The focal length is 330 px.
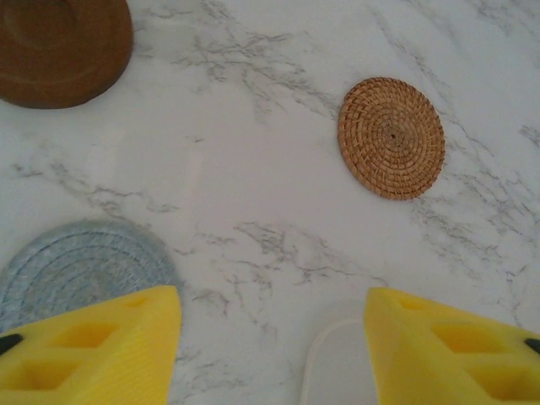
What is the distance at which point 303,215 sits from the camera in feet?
0.818

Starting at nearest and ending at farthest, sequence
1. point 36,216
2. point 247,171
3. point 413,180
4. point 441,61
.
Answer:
point 36,216 < point 247,171 < point 413,180 < point 441,61

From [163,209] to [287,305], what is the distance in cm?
11.0

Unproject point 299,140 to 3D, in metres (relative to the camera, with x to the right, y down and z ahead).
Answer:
(0.023, -0.047, 0.256)

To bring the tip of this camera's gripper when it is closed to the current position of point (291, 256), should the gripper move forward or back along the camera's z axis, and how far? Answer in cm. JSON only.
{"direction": "forward", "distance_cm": 14.7}

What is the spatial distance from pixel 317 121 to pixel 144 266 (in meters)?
0.166

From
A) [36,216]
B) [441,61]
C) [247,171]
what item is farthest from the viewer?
[441,61]

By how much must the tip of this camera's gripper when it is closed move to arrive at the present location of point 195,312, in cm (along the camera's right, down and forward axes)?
(-4.9, 4.4, 12.2)

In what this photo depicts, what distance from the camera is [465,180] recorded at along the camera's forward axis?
0.303m

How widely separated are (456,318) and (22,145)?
0.238 metres

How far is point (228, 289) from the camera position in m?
0.225

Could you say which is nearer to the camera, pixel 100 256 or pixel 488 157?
pixel 100 256

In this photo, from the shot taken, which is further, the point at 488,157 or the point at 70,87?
the point at 488,157

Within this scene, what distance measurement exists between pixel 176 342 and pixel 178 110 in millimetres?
175

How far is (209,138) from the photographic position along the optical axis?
0.235 metres

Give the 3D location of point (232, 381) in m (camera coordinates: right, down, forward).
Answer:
(-0.024, 0.120, 0.218)

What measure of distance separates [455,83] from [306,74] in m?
0.157

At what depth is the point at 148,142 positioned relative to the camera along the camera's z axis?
0.222 metres

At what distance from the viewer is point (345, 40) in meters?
0.282

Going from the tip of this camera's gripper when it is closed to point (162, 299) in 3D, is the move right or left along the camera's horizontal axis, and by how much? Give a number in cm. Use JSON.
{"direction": "left", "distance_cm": 2.8}

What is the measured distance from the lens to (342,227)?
0.258 metres

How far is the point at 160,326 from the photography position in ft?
0.268

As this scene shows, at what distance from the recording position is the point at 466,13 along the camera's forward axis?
0.333m

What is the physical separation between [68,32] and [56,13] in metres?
0.014

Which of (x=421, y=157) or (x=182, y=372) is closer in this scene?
(x=182, y=372)

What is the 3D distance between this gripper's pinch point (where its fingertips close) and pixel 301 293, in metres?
0.152

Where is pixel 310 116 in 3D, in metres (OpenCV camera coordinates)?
(0.033, -0.067, 0.262)
